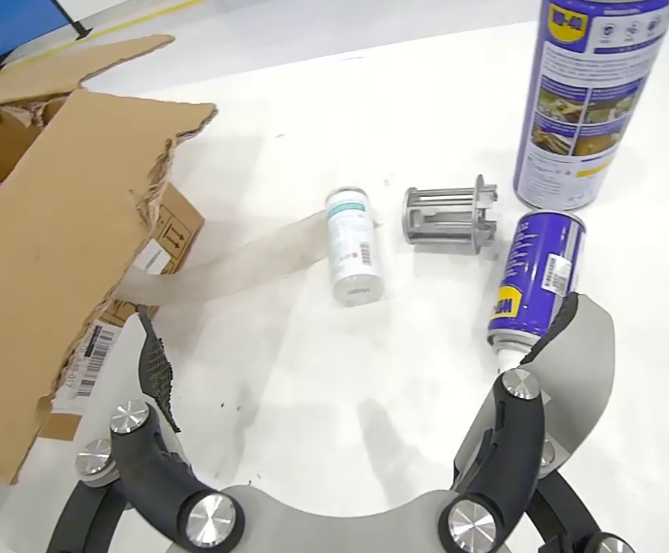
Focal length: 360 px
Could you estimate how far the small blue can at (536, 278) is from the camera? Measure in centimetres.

approximately 21.0 centimetres

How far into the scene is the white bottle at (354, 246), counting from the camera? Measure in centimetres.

approximately 27.9 centimetres

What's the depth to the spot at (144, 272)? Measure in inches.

approximately 13.2 inches

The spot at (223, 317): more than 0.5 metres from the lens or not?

no

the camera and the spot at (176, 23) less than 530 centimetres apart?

yes

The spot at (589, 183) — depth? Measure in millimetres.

approximately 242 millimetres

